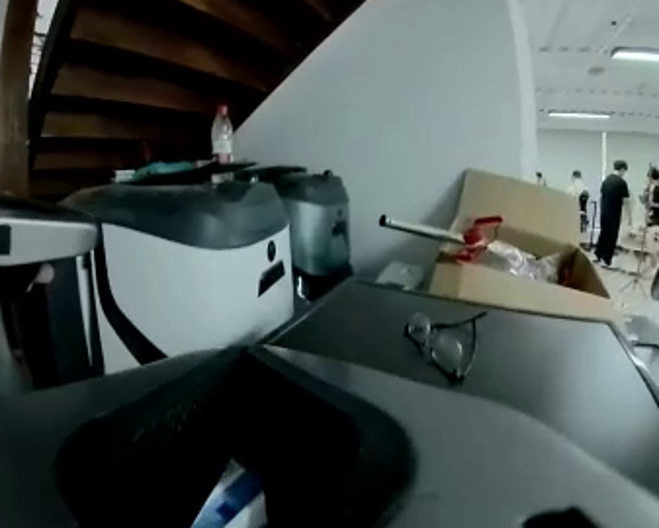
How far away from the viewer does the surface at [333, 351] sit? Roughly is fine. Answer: 466 mm.
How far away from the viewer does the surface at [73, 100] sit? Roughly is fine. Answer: 819 mm.
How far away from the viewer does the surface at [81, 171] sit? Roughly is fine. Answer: 1233 mm.
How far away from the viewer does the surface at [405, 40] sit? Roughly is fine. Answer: 1260 mm.
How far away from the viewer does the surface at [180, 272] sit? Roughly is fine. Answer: 505 mm.
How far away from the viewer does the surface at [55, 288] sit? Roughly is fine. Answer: 562 mm.
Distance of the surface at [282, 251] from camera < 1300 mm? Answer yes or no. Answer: Yes.
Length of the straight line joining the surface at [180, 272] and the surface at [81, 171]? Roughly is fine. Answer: 1442 mm.
